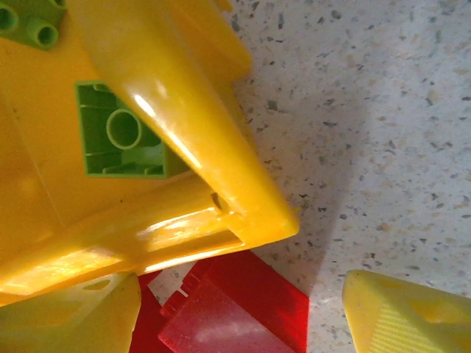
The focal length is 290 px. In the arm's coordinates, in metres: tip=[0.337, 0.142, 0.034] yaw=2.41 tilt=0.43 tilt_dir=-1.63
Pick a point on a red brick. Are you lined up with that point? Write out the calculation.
Red brick: at (235, 309)
Going straight down, the gripper lands at: (240, 286)
Error right in the image ≈ 0.001 m
Error up in the image ≈ -0.004 m
Image right, in the arm's axes = (cos(yaw), sin(yaw)) = (cos(2.41), sin(2.41)) = (-0.744, 0.668)
Image up, in the arm's axes = (-sin(yaw), cos(yaw)) = (-0.668, -0.744)
Move = error right × image right + error up × image up = 0.001 × (-0.744, 0.668) + (-0.004) × (-0.668, -0.744) = (0.002, 0.004) m
New position = tip + move = (0.337, 0.142) + (0.002, 0.004) = (0.339, 0.146) m
Length of the move = √(0.002² + 0.004²) = 0.004 m
Lined up (within 0.02 m)? 0.004 < 0.02, so yes
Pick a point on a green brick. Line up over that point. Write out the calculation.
Green brick: at (121, 132)
Going straight down, the gripper lands at: (240, 286)
Error right in the image ≈ -0.041 m
Error up in the image ≈ 0.050 m
Image right, in the arm's axes = (cos(yaw), sin(yaw)) = (cos(2.41), sin(2.41)) = (-0.744, 0.668)
Image up, in the arm's axes = (-sin(yaw), cos(yaw)) = (-0.668, -0.744)
Move = error right × image right + error up × image up = -0.041 × (-0.744, 0.668) + 0.050 × (-0.668, -0.744) = (-0.003, -0.065) m
New position = tip + move = (0.337, 0.142) + (-0.003, -0.065) = (0.334, 0.077) m
Length of the move = √((-0.003)² + (-0.065)²) = 0.065 m
Lined up already (within 0.02 m)? 0.065 ≥ 0.02, so no
